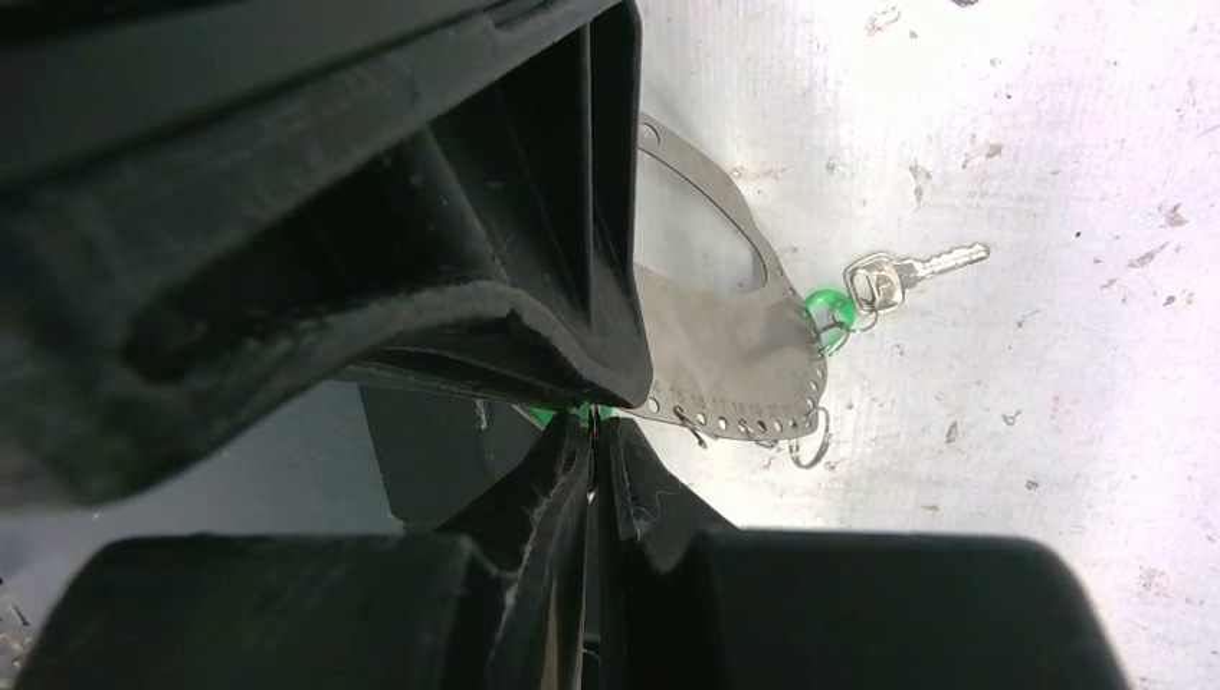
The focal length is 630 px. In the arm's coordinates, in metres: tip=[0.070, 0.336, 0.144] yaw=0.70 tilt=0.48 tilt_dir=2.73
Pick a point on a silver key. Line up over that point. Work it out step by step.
Silver key: at (891, 276)
Going straight down, the gripper lands at: (667, 252)
Offset right in the image ≈ 0.093 m
Offset up in the image ≈ -0.003 m
Image right, in the arm's axes = (cos(yaw), sin(yaw)) = (cos(0.70), sin(0.70)) = (0.765, 0.644)
Image up, in the arm's axes = (-sin(yaw), cos(yaw)) = (-0.644, 0.765)
Move = offset right * image right + offset up * image up = 0.093 * (0.765, 0.644) + (-0.003) * (-0.644, 0.765) = (0.073, 0.058) m
Target = tip + move = (0.070, 0.336) + (0.073, 0.058) = (0.143, 0.394) m
Length of the move = sqrt(0.073^2 + 0.058^2) = 0.093 m
Lined up already (within 0.02 m)? 0.093 >= 0.02, so no
